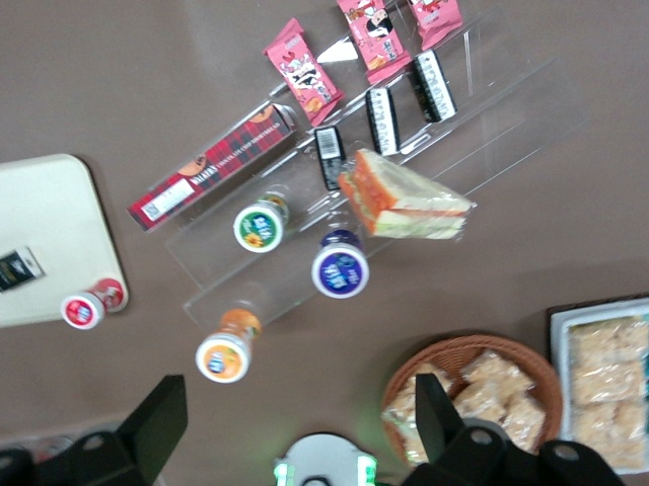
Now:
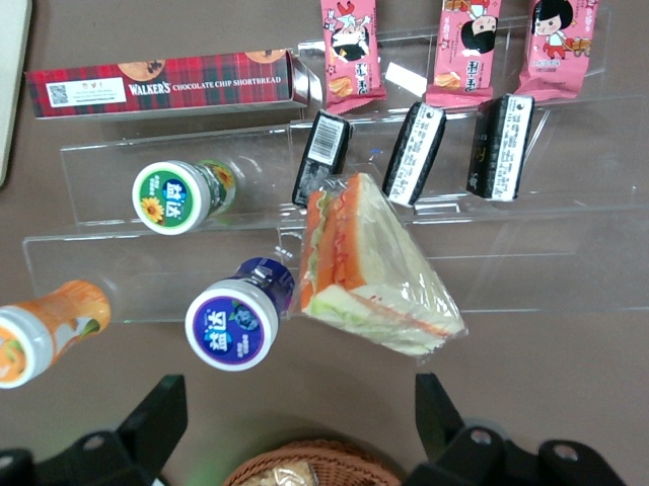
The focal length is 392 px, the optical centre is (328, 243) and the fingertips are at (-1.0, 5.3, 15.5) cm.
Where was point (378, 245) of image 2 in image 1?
[393, 180]
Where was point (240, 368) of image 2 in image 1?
[357, 291]
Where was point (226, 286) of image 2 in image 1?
[325, 249]
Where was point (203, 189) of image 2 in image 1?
[275, 211]
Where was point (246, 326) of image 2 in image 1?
[349, 264]
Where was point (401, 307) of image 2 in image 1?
[424, 206]
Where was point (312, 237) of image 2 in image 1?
[355, 198]
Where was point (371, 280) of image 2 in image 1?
[400, 196]
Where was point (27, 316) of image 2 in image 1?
[224, 334]
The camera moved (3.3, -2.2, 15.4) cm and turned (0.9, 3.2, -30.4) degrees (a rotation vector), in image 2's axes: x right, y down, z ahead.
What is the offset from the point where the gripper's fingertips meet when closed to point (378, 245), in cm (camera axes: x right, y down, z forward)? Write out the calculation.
Same point in image 1: (393, 180)
Lens distortion: small
Without the rotation = (393, 180) rotated by (-0.9, -3.2, 30.4) degrees = (393, 222)
Parallax in y = 222 - 245 = -23 px
Pixels from centre = 222 - 243 = -21 px
Depth = (focal length · move down - pixels from centre · move ahead) / parallax = (392 · (-2.2) - (-21) · 15.4) / (-23) = (-862.4 - (-323.4)) / (-23) = -539 / (-23) = 23.4 cm
Right of the camera = (x - centre x) · depth / focal length = (378 - 328) · 23.4 / 392 = 3.0 cm
Down from the camera = (y - centre y) · depth / focal length = (245 - 243) · 23.4 / 392 = 0.1 cm
Offset = (right, down, depth) - fingertips = (3.0, 0.1, 23.4) - (-1.0, 5.3, 15.5) = (4.0, -5.2, 7.9) cm
Between the fingers? no
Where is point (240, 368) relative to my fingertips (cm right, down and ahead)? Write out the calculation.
Same point in image 1: (357, 291)
Lens distortion: small
Without the rotation = (357, 291) rotated by (-0.9, -3.2, 30.4) degrees = (306, 299)
Parallax in y = 299 - 368 = -69 px
Pixels from centre = 299 - 243 = 56 px
Depth = (focal length · move down - pixels from centre · move ahead) / parallax = (392 · (-2.2) - 56 · 15.4) / (-69) = (-862.4 - 862.4) / (-69) = -1724.8 / (-69) = 25.0 cm
Right of the camera = (x - centre x) · depth / focal length = (240 - 328) · 25.0 / 392 = -5.6 cm
Down from the camera = (y - centre y) · depth / focal length = (368 - 243) · 25.0 / 392 = 8.0 cm
Offset = (right, down, depth) - fingertips = (-5.6, 8.0, 25.0) - (-1.0, 5.3, 15.5) = (-4.6, 2.7, 9.5) cm
Between the fingers? no
